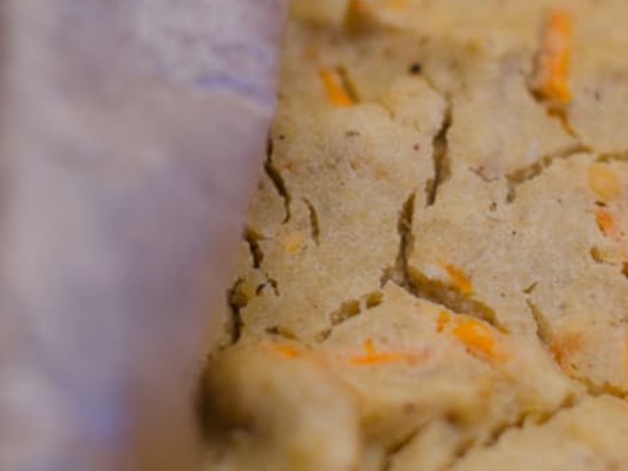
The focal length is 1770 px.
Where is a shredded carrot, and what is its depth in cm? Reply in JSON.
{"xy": [554, 61], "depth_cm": 23.8}
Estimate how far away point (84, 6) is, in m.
0.196
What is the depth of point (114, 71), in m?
0.192
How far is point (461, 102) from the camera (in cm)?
23.1
